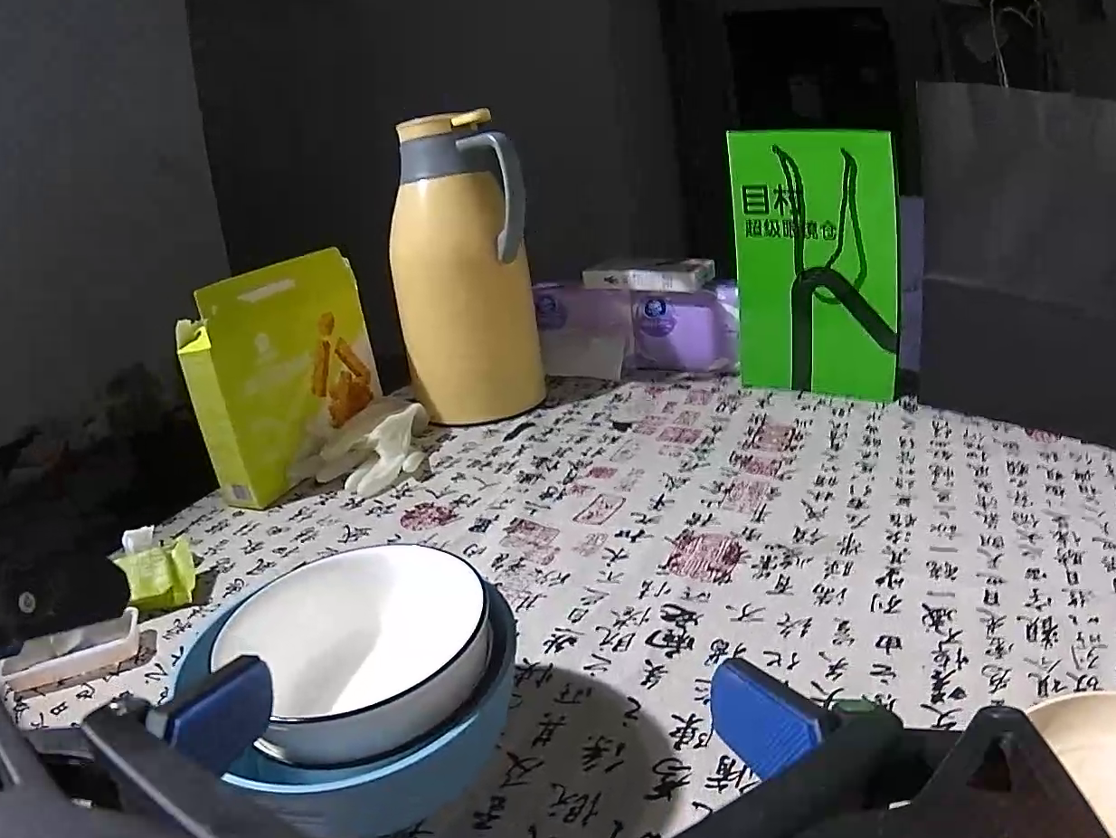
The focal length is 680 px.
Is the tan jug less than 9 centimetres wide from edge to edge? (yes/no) No.
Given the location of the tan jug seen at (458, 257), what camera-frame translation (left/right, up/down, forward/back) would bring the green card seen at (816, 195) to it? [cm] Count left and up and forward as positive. [35.2, -6.8, 5.7]
